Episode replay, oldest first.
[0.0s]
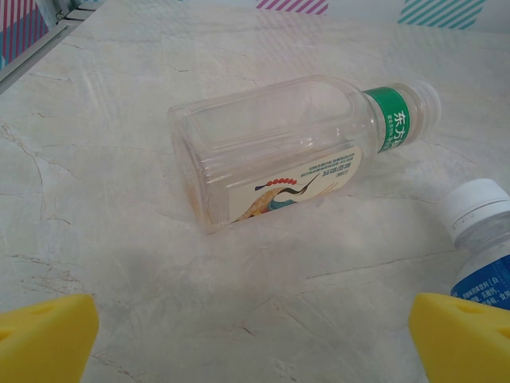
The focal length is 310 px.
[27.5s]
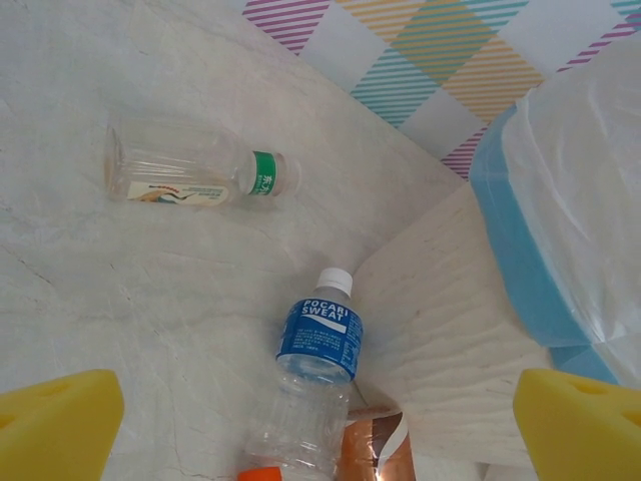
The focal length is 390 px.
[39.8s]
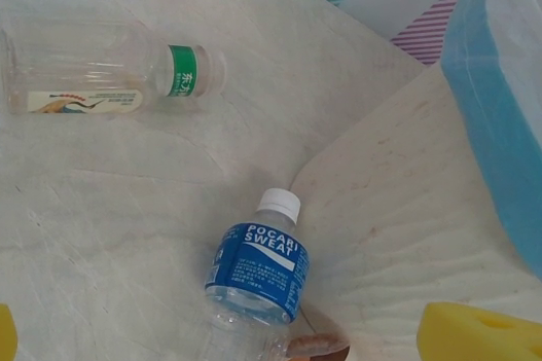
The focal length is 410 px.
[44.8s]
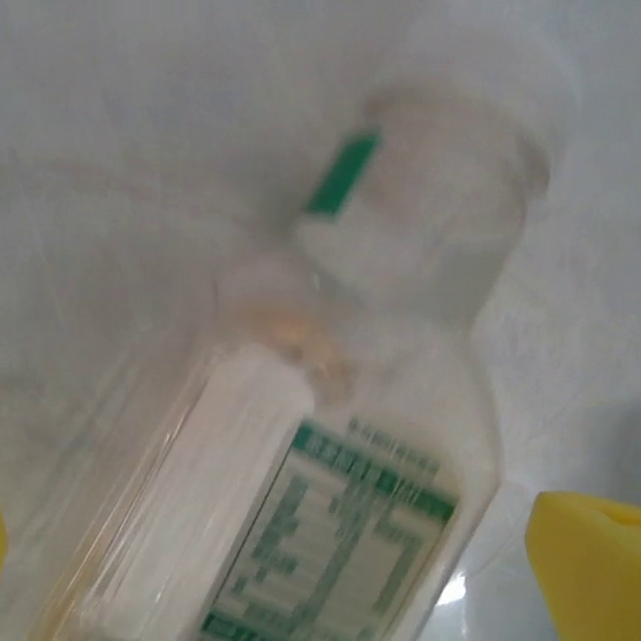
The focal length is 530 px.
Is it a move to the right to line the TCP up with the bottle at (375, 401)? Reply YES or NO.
YES
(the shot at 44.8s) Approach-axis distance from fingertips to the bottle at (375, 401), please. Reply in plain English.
Estimated 1.9 inches.
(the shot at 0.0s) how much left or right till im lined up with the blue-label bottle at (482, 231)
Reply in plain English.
Just about 3.9 inches right.
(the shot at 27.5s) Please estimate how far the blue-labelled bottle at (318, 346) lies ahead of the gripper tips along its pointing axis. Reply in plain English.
6.2 inches.
